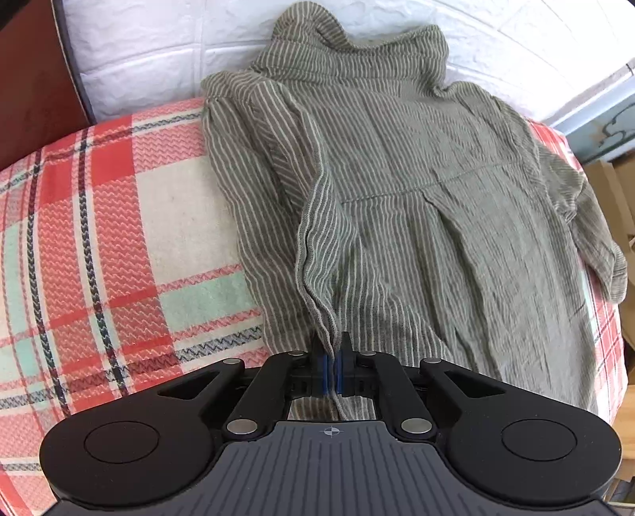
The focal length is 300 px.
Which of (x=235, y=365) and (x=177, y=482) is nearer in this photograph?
(x=177, y=482)

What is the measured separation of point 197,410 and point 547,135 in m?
0.589

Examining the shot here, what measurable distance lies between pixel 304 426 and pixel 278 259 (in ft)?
0.360

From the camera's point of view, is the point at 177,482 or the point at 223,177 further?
the point at 223,177

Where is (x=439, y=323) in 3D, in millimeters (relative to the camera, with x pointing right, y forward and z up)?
(80, 200, -42)

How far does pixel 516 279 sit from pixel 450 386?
21.5 centimetres

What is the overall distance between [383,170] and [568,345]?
1.001 ft

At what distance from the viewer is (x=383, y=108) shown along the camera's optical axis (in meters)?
0.224

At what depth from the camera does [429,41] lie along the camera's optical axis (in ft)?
0.709

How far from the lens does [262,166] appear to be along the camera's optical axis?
0.171 m

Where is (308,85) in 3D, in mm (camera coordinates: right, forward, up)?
(-15, 212, 147)

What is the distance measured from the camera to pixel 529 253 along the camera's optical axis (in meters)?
0.248

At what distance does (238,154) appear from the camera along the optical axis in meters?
0.169

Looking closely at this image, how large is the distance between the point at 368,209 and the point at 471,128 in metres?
0.171

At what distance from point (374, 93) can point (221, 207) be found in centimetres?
16.7

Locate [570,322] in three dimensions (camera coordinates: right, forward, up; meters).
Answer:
(0.295, 0.264, -0.070)

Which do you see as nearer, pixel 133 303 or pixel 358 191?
pixel 133 303

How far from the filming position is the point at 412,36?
0.212 meters

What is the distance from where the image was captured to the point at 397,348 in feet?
0.556

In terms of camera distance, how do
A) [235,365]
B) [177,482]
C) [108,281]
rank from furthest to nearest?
[108,281] > [235,365] > [177,482]

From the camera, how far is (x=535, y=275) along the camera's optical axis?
0.247 meters

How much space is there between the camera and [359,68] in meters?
0.221

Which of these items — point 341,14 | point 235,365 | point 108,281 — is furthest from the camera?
point 341,14
